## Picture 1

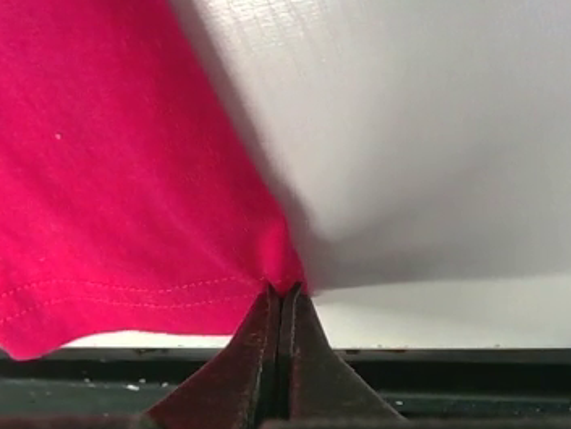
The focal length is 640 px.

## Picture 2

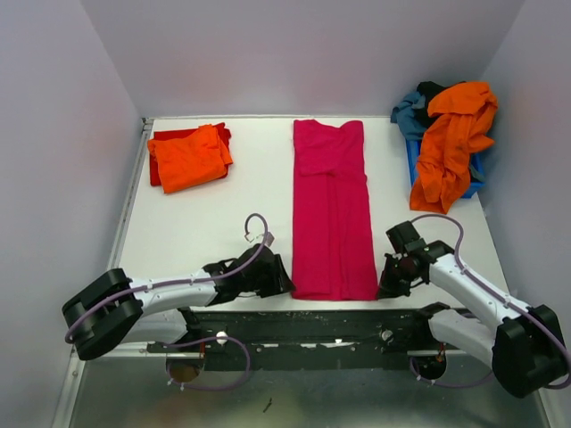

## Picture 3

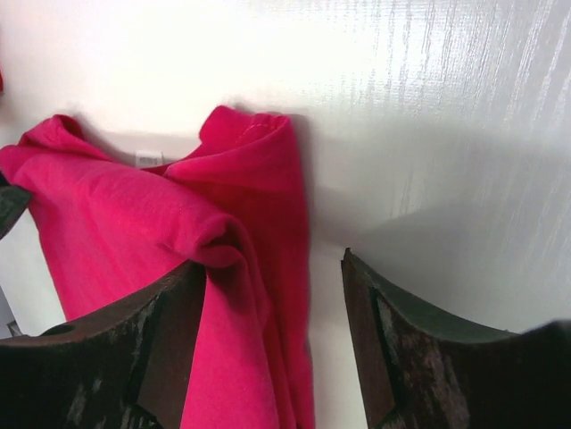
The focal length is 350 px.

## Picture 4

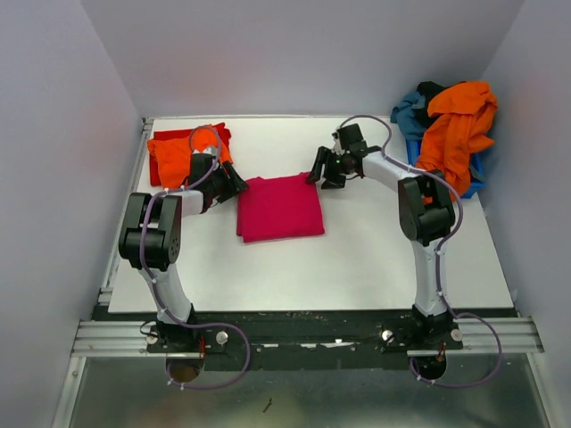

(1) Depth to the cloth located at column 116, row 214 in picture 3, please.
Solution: 6.2 inches
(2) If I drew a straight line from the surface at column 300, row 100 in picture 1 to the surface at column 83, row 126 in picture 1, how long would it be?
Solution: 1.8 inches
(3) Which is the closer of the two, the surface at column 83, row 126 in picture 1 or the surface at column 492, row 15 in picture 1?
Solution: The surface at column 492, row 15 in picture 1
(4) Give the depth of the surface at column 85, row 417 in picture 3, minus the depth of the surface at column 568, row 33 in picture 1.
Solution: -1.1 inches
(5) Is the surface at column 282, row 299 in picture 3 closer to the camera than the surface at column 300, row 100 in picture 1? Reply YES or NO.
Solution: NO
